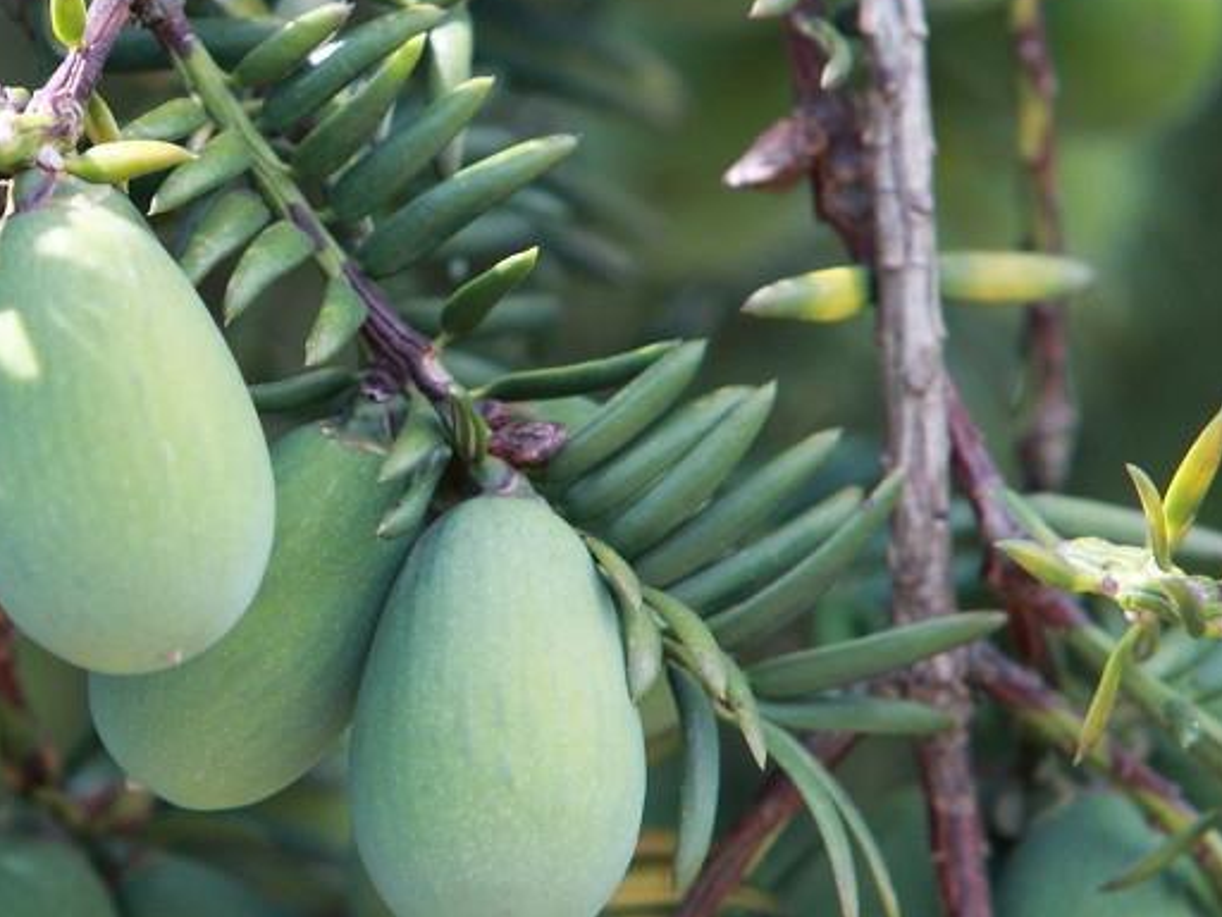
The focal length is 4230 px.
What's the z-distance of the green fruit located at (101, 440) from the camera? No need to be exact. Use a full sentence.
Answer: The green fruit located at (101, 440) lies at roughly 23 cm from the camera.
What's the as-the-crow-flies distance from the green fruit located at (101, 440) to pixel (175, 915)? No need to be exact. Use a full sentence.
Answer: The 3D distance between the green fruit located at (101, 440) and pixel (175, 915) comes to 7 cm.
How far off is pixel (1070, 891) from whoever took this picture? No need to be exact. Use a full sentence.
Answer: Along the camera's viewing axis, pixel (1070, 891) is 28 cm out.
